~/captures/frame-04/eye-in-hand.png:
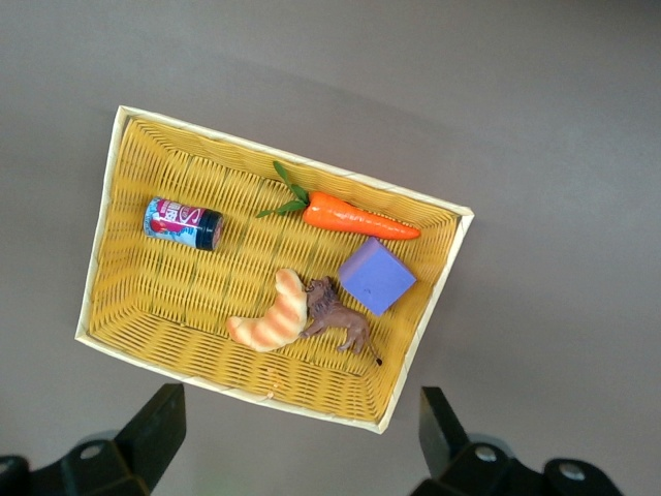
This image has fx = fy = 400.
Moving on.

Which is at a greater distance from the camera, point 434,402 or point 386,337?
point 386,337
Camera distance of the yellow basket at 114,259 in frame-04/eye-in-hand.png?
46.7 centimeters
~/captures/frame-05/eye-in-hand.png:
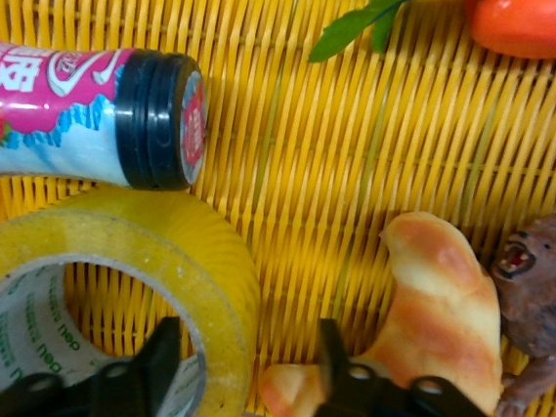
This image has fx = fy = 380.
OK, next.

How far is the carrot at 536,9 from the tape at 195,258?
13.1 centimeters
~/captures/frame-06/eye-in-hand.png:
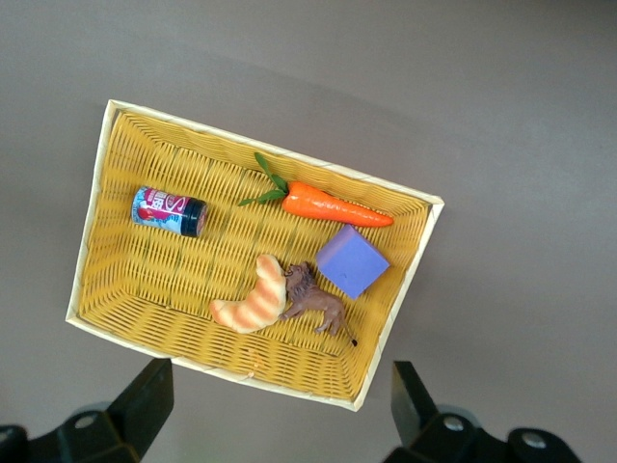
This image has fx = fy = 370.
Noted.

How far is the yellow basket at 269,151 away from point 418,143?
19.5 centimeters
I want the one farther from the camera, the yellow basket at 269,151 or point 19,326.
point 19,326
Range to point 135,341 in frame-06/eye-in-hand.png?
46.0 centimeters
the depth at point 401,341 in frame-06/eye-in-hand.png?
52.8 centimeters
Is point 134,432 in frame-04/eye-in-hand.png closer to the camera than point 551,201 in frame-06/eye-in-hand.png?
yes
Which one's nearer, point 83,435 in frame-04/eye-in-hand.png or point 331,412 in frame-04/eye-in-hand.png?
point 331,412 in frame-04/eye-in-hand.png
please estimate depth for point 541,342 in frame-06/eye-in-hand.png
52.9 centimeters
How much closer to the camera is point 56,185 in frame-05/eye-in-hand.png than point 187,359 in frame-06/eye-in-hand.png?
29.5 centimeters
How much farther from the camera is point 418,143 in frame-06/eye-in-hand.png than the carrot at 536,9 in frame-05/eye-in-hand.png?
36.0 centimeters
